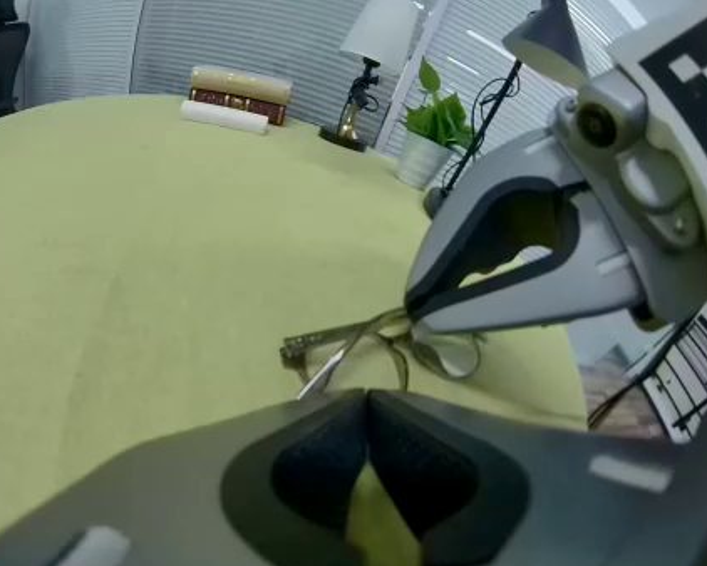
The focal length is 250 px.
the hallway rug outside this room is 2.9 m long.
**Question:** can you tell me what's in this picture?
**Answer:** two robot grippers are working over a round table with a yellow-green surface, one of them holding a pair of glasses, with books, lamps and a potted plant near the far edge.

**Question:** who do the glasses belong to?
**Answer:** can't tell from the photo

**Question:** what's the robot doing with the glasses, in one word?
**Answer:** handling

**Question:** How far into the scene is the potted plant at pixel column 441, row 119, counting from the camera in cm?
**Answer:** 37.9 centimetres

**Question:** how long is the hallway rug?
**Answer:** the hallway rug is 2.9 m long.

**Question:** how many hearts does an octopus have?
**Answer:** an octopus has three hearts.

